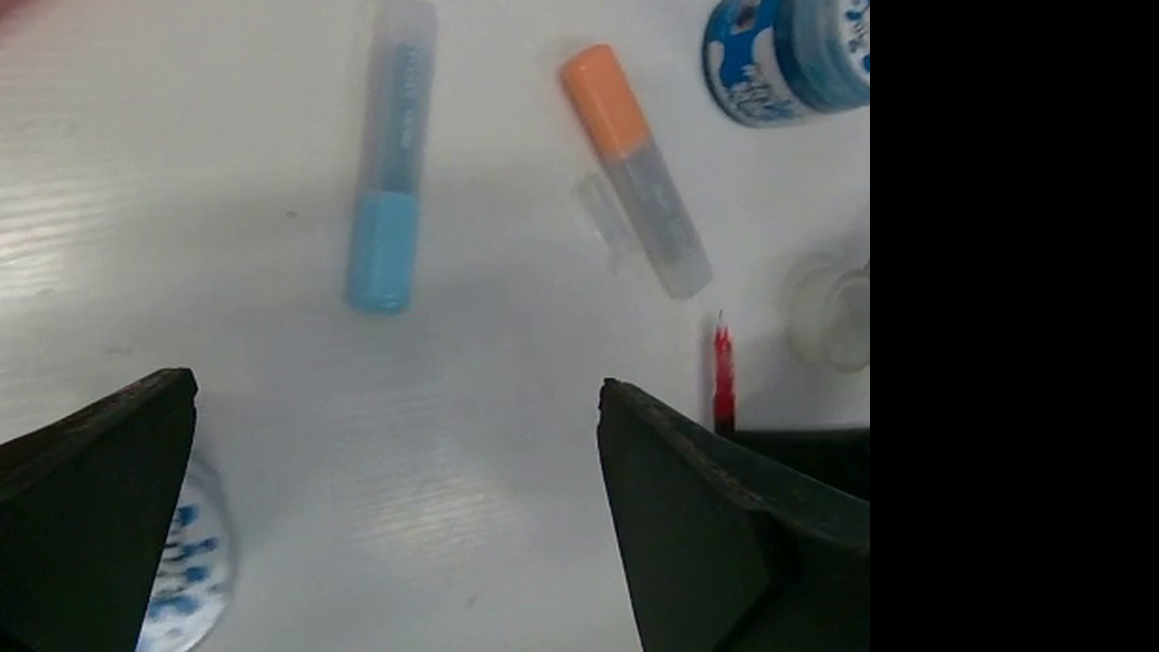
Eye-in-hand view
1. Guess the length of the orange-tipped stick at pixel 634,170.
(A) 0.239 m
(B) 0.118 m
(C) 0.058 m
B
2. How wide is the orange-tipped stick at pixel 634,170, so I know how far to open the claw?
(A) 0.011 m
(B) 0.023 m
B
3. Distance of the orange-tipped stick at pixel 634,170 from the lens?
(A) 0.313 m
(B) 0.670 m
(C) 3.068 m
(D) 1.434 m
A
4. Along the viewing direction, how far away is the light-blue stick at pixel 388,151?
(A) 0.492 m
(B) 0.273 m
B
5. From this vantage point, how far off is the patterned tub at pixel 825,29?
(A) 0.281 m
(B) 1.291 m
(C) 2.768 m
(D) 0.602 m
A
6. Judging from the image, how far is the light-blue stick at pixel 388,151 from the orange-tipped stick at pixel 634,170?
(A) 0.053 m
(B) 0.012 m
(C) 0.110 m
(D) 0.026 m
C
